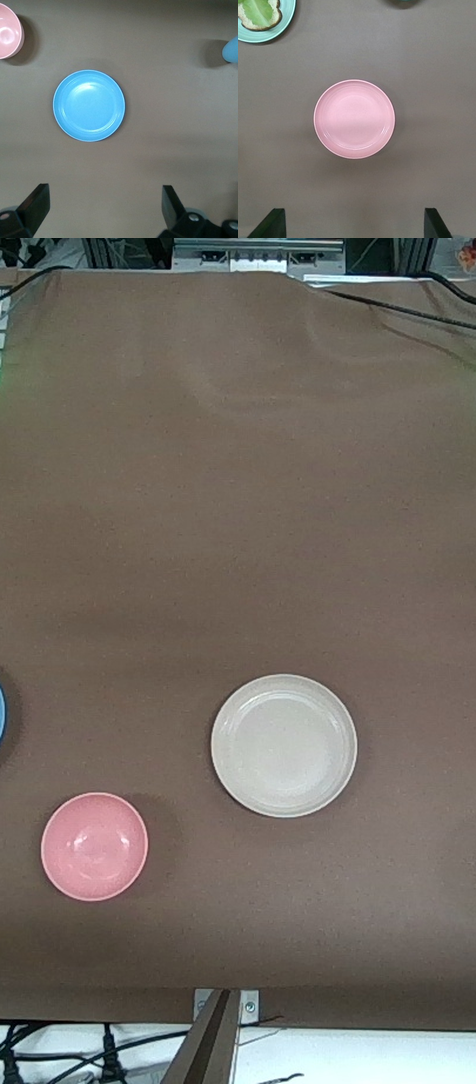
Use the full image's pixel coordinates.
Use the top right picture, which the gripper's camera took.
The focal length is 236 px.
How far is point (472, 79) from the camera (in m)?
0.58
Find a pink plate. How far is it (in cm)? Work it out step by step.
Position in the image: (354, 119)
Endpoints: (313, 119), (395, 119)
Size in the image = 395 - 313 = 82 px
Real size ≈ 19.9 cm
Depth = focal length × real size / size in the image = 236 × 19.9 / 82 = 57.3 cm
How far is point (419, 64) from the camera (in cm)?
57.1
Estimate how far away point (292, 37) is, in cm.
54.7
